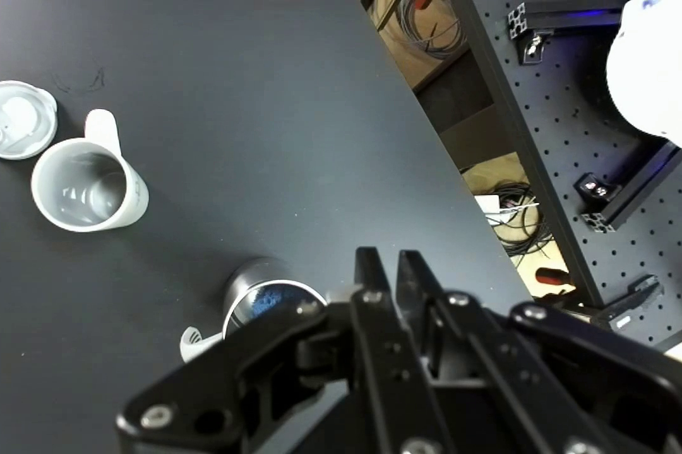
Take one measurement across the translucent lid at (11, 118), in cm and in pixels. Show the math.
Real size ≈ 9.0 cm
Opposite edges: (11, 81), (11, 159)
Size in the image = 159 - 81 = 78 px
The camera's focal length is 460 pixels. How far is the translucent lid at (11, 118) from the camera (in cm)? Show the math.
Distance from the camera = focal length × real size / size in the image = 460 × 9.0 / 78 = 53.1 cm
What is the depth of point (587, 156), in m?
0.574
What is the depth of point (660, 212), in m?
0.590
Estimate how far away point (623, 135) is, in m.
0.582
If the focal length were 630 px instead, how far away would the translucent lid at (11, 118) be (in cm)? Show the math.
Distance from the camera = focal length × real size / size in the image = 630 × 9.0 / 78 = 72.7 cm
